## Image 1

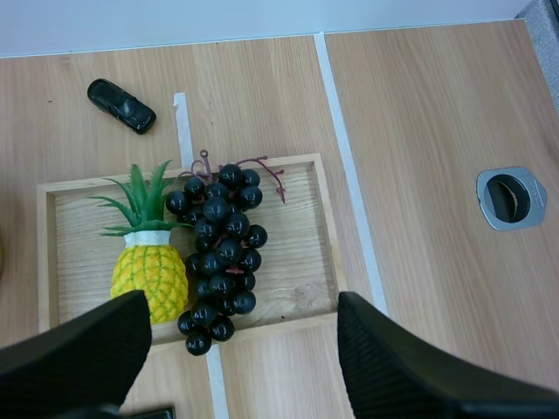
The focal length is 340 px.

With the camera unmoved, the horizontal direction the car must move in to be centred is right.
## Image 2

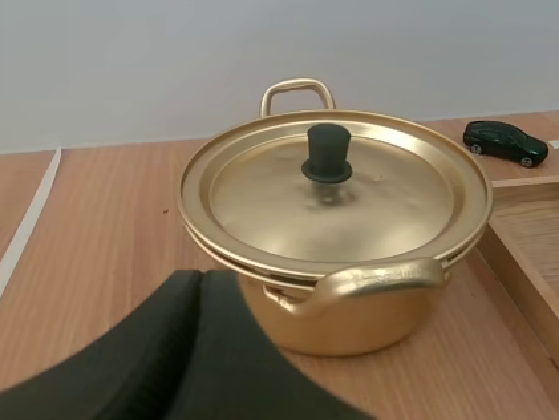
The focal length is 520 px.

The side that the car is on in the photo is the right.
